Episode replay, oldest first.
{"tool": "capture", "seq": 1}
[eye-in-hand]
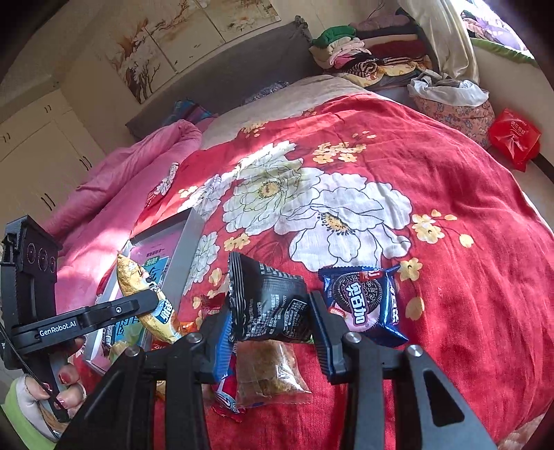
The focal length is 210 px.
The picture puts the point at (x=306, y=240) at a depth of 21 centimetres.
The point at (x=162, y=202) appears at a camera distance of 52 centimetres.
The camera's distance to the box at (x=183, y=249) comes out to 29 centimetres.
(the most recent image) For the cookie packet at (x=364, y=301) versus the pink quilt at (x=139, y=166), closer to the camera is the cookie packet.
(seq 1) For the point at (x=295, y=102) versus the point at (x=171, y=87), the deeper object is the point at (x=171, y=87).
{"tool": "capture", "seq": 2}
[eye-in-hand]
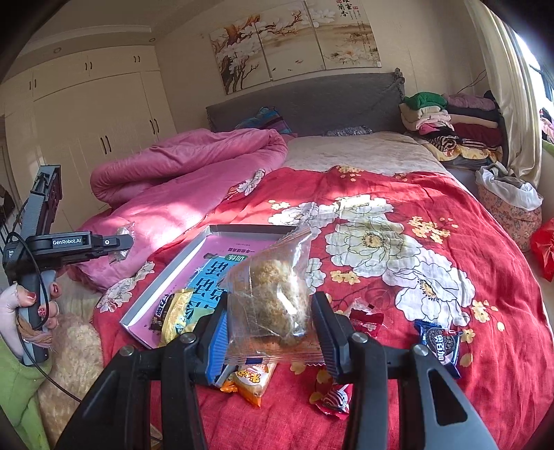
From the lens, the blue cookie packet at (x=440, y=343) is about 16 centimetres away.
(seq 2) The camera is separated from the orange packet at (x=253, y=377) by 18 centimetres.
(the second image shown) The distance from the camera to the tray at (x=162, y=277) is 36 centimetres.
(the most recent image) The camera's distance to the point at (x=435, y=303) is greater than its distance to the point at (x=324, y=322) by 12 centimetres.
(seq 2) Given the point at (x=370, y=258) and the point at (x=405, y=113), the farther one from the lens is the point at (x=405, y=113).
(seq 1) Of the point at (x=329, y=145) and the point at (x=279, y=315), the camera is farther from the point at (x=329, y=145).
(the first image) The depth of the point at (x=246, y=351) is 15 centimetres.
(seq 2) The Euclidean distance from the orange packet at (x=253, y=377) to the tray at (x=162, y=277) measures 27 centimetres.
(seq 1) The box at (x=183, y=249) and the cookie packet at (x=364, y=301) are 25 centimetres apart.
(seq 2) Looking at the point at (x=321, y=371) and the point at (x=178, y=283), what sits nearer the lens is the point at (x=321, y=371).
